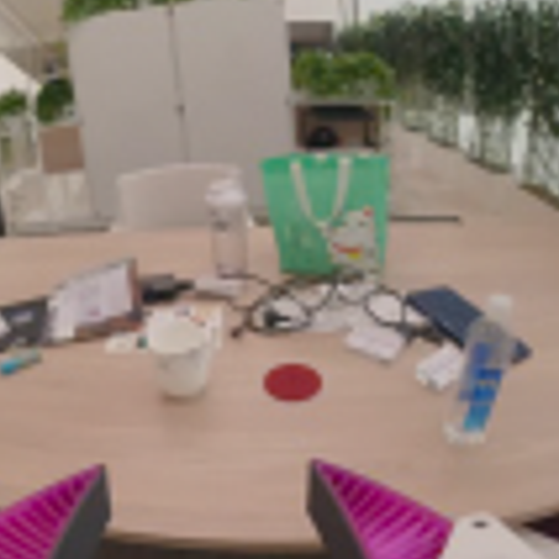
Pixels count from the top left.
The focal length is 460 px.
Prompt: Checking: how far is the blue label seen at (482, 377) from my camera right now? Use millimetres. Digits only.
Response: 516

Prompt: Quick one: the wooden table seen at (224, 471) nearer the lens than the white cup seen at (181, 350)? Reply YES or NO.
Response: YES

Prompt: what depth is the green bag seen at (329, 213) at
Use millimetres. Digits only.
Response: 961

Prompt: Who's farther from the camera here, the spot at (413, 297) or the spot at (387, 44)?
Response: spot at (387, 44)

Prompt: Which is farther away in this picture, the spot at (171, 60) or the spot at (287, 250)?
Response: spot at (171, 60)

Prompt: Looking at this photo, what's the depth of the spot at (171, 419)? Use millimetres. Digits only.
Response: 626

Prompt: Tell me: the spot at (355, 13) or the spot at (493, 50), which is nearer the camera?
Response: spot at (493, 50)

